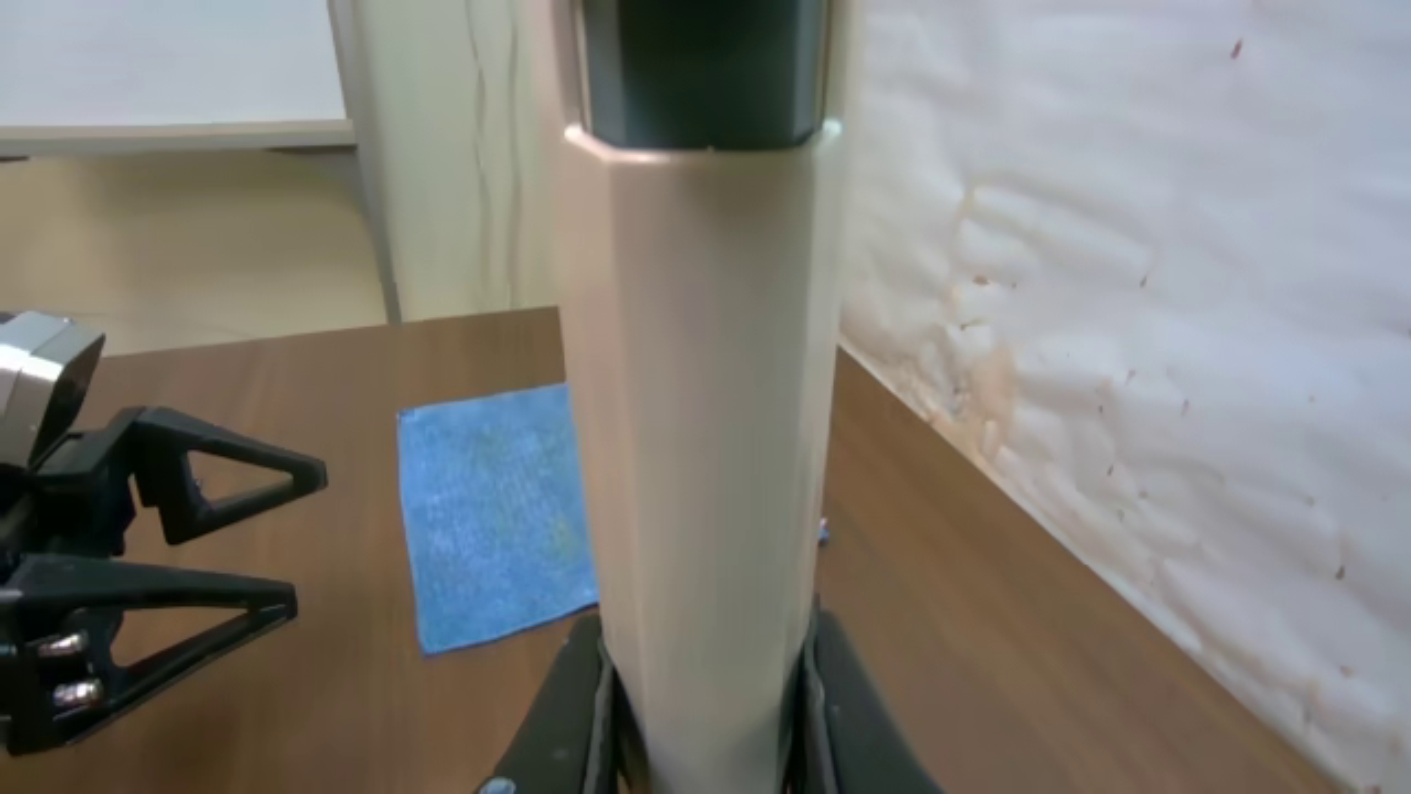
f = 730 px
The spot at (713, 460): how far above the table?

about 361 millimetres

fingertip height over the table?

about 319 millimetres

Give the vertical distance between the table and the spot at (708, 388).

about 368 millimetres

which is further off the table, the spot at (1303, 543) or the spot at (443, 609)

the spot at (1303, 543)

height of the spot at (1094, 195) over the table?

about 260 millimetres

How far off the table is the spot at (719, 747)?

about 325 millimetres

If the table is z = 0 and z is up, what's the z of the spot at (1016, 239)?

about 206 millimetres

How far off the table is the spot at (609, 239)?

about 379 millimetres

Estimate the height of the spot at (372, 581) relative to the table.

about 0 millimetres

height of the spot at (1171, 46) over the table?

about 362 millimetres

